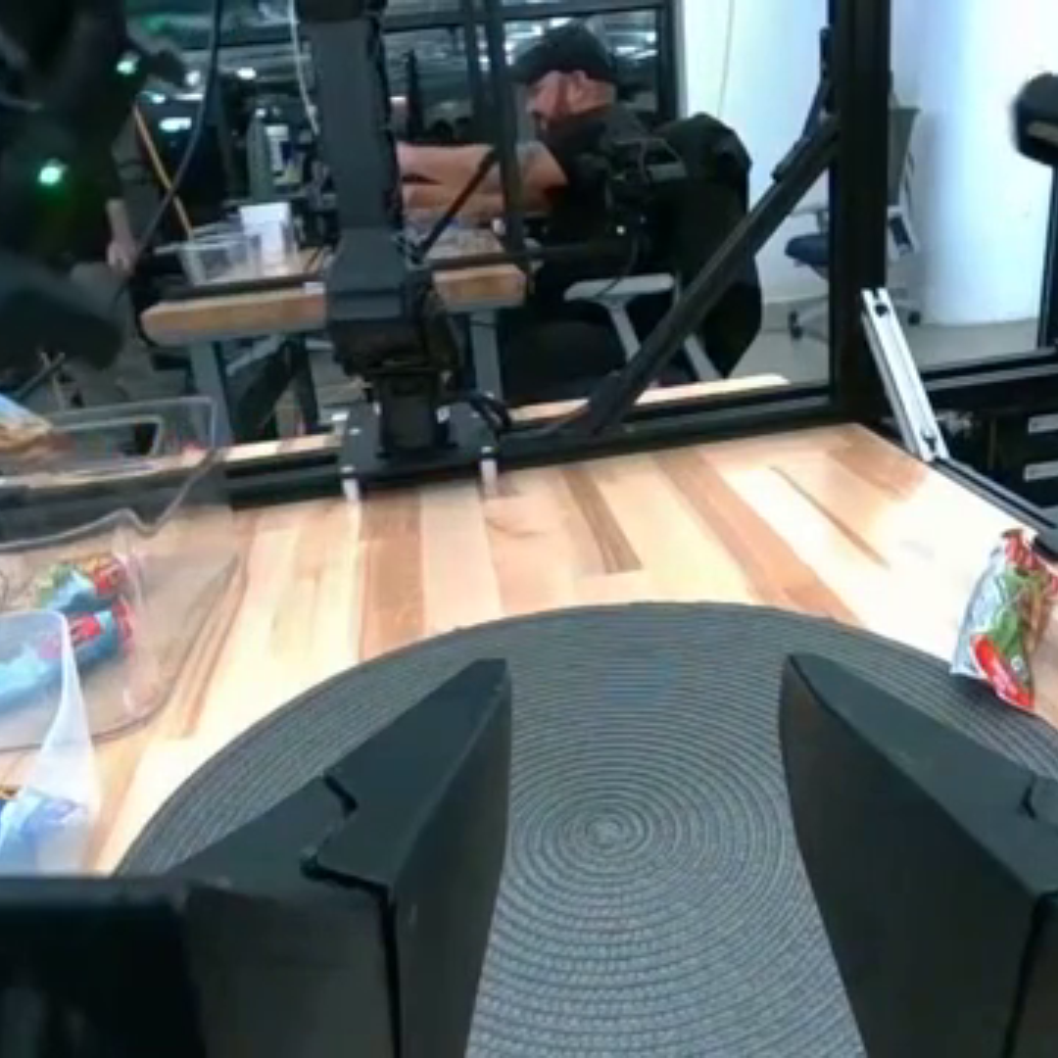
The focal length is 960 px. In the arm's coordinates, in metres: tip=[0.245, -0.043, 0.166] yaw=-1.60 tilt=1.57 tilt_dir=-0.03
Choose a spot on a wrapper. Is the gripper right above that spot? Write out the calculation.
Wrapper: pixel (1012, 601)
Going straight down, the gripper lands: below the picture
Offset right in the picture ~ 0.184 m
Offset up in the picture ~ 0.305 m
Picture right, in the arm's axes = (cos(yaw), sin(yaw)) = (cos(-1.60), sin(-1.60)) = (-0.029, -1.000)
Picture up, in the arm's axes = (-sin(yaw), cos(yaw)) = (1.000, -0.029)
Move = offset right * picture right + offset up * picture up = 0.184 * (-0.029, -1.000) + 0.305 * (1.000, -0.029) = (0.300, -0.193) m
New position = tip + move = (0.245, -0.043) + (0.300, -0.193) = (0.545, -0.236) m
Distance to move = sqrt(0.300**2 + (-0.193)**2) = 0.357 m
Lined up (within 0.02 m)? 0.357 >= 0.02, so no
